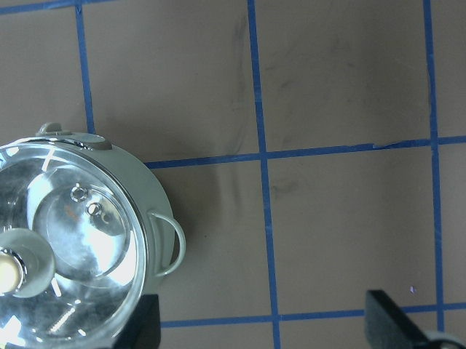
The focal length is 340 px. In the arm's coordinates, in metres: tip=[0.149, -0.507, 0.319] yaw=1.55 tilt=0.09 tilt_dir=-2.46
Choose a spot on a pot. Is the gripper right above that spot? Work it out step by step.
Pot: pixel (89, 229)
Going straight down, the gripper lands at: (256, 208)
Error right in the image ~ -0.223 m
Error up in the image ~ -0.021 m
Image right, in the arm's axes = (cos(yaw), sin(yaw)) = (cos(1.55), sin(1.55)) = (0.021, 1.000)
Image up, in the arm's axes = (-sin(yaw), cos(yaw)) = (-1.000, 0.021)
Move = error right * image right + error up * image up = -0.223 * (0.021, 1.000) + (-0.021) * (-1.000, 0.021) = (0.016, -0.223) m
Target = tip + move = (0.149, -0.507) + (0.016, -0.223) = (0.165, -0.730) m
Length of the move = sqrt(0.016**2 + (-0.223)**2) = 0.224 m
Lined up (within 0.02 m)? 0.224 >= 0.02, so no
